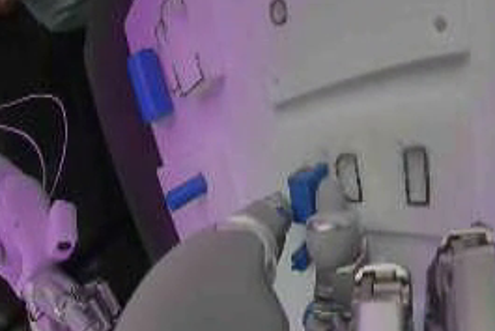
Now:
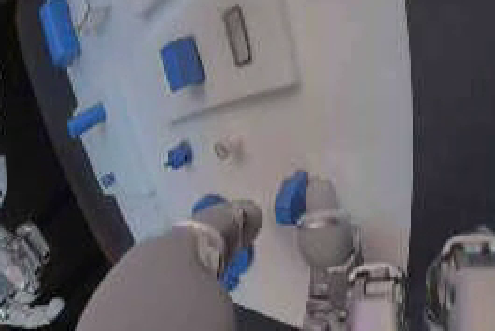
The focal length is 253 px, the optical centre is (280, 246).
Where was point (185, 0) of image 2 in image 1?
[345, 110]
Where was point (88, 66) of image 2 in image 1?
[185, 132]
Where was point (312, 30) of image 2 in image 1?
[493, 192]
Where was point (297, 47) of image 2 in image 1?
[474, 203]
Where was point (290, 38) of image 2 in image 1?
[470, 193]
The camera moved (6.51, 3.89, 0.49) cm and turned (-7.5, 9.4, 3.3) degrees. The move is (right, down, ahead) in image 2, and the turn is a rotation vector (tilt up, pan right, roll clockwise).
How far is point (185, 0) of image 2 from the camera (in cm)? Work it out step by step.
Same point in image 1: (345, 110)
Lens distortion: too large to triangulate
Estimated depth ≈ 11.4 cm
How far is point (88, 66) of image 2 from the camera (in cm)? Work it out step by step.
Same point in image 1: (185, 132)
Lens distortion: too large to triangulate
Estimated depth ≈ 19.5 cm
